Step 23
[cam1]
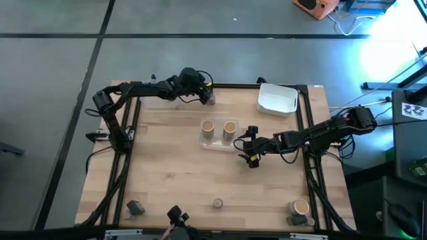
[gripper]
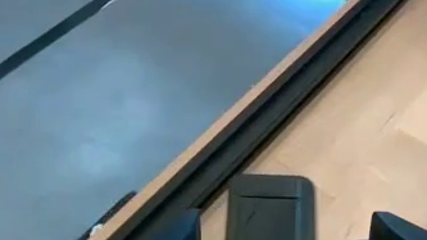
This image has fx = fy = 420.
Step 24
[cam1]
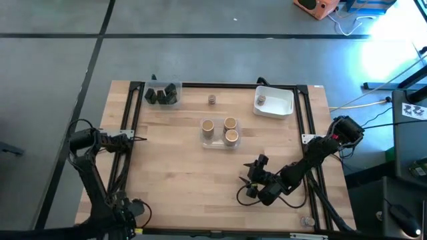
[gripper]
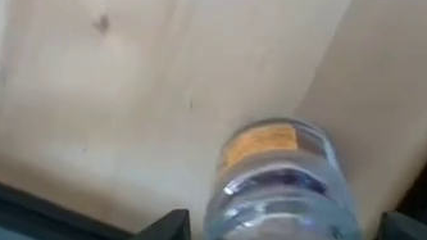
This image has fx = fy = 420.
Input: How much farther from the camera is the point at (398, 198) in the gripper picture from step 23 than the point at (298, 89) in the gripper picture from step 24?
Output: 97 mm.
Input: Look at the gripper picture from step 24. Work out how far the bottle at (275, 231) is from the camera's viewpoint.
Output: 97 mm.
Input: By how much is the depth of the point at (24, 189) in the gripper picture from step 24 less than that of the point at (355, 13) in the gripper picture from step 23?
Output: 148 mm.
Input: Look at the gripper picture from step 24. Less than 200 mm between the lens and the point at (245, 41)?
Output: Yes.
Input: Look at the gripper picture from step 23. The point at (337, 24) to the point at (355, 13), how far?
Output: 20 mm.
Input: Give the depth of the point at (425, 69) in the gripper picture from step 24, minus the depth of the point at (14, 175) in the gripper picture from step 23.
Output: -1171 mm.
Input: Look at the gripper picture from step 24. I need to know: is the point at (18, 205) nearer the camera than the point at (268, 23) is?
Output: No.
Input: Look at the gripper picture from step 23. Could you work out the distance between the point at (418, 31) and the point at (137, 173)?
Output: 1063 mm.
